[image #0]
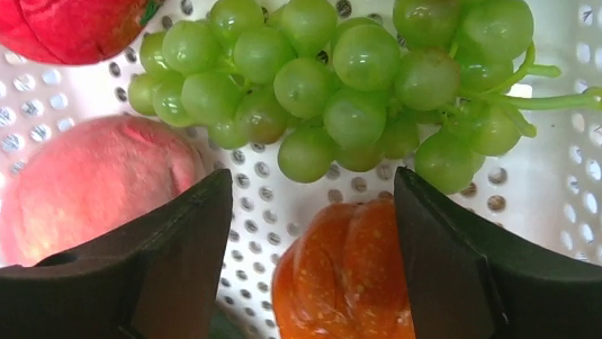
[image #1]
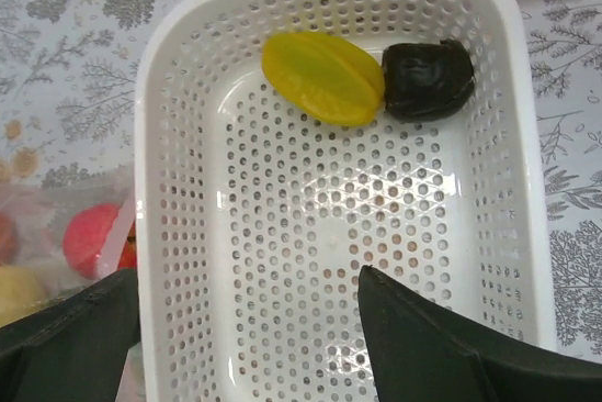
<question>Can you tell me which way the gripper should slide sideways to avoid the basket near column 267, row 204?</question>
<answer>left</answer>
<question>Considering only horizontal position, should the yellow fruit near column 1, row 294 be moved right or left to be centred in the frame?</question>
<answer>right</answer>
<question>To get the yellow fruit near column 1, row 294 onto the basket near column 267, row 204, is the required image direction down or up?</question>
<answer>up</answer>
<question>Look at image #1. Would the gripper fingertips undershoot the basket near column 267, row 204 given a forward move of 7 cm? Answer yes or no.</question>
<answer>Yes</answer>
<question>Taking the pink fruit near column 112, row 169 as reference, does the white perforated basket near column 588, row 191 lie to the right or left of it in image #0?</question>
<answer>right</answer>
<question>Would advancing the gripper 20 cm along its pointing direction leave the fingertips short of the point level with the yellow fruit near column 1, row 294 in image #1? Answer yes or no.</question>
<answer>No</answer>
